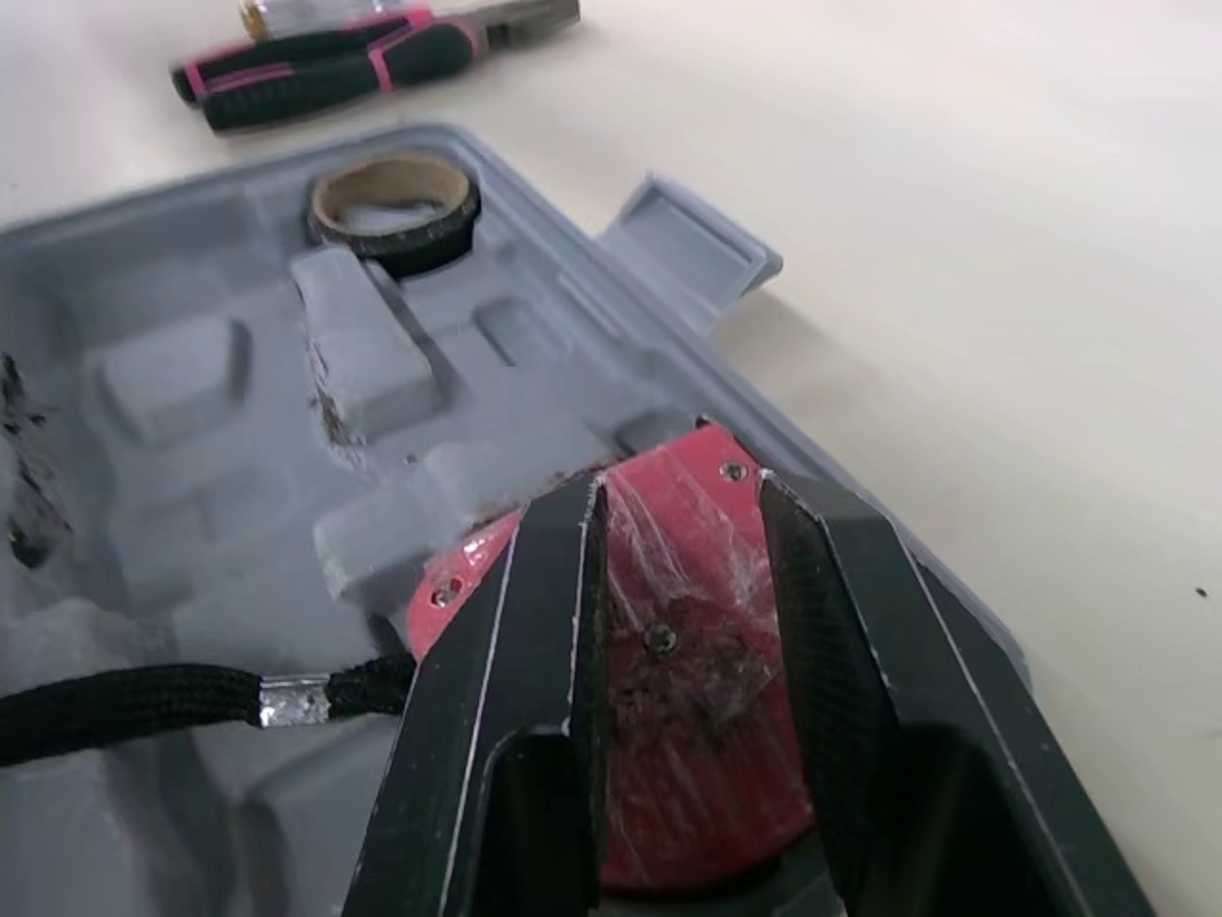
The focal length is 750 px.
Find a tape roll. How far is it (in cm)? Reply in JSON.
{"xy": [409, 180], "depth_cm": 18.6}
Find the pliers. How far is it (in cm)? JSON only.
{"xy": [273, 81], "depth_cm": 24.1}
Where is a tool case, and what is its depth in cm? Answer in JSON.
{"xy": [226, 530], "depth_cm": 12.7}
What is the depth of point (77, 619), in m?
0.104
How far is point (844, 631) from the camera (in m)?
0.065
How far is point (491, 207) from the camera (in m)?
0.173
